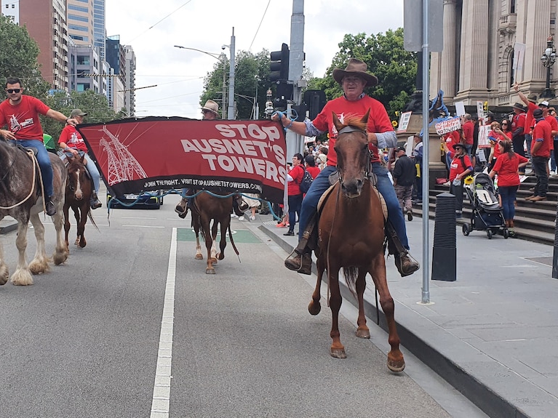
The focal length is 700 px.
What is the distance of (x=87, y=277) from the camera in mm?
10599

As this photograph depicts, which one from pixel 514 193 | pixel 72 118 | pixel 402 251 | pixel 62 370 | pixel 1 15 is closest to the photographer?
pixel 62 370

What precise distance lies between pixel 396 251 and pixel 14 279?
550cm

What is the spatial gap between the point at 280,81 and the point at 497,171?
243 inches

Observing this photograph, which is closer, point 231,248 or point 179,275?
point 179,275

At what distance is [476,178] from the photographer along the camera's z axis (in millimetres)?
15561

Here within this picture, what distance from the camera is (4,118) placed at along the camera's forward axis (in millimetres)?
10312

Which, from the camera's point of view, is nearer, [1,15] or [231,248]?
[231,248]

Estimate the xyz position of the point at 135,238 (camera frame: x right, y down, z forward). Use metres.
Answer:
(-3.38, 0.70, 16.62)

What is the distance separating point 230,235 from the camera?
12.5 meters

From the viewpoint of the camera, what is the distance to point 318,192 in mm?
7194

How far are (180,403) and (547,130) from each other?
1334cm

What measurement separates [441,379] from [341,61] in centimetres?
6540

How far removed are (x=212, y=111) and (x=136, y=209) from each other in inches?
688

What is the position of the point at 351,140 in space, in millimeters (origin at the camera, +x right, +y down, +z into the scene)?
(612, -575, 5898)

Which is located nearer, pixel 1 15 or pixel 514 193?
pixel 514 193

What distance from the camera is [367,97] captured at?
7366 mm

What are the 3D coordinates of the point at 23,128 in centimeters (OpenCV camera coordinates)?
(-375, -119, 1036)

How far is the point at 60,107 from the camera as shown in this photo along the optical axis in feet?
252

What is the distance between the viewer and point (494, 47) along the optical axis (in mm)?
48717

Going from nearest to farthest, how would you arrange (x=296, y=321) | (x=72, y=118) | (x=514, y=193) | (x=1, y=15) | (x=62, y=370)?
(x=62, y=370), (x=296, y=321), (x=72, y=118), (x=514, y=193), (x=1, y=15)

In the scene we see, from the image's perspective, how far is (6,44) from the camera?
58.5 metres

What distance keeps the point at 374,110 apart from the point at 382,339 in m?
2.41
